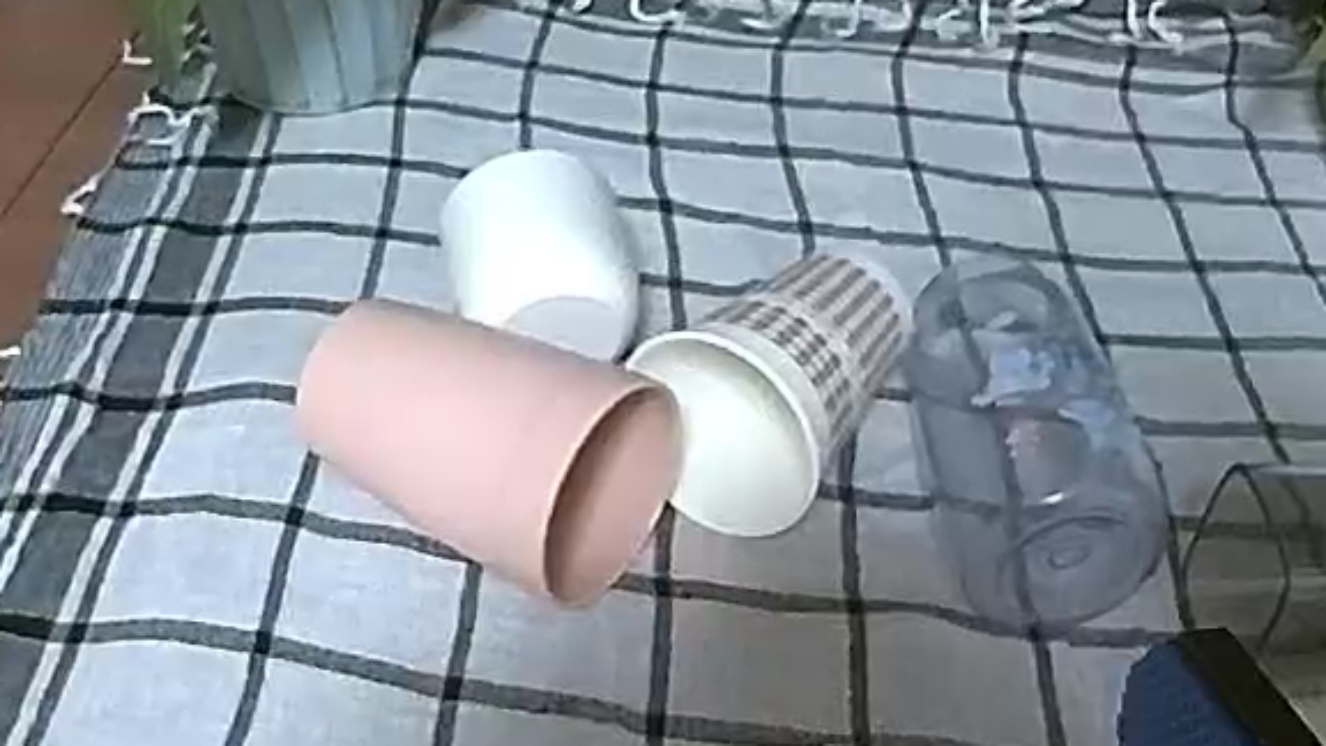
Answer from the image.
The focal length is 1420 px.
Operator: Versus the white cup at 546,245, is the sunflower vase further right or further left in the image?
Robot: left
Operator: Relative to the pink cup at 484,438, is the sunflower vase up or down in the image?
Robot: up
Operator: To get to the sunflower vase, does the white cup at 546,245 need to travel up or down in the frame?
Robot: up
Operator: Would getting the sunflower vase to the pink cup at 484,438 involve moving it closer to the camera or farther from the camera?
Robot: closer
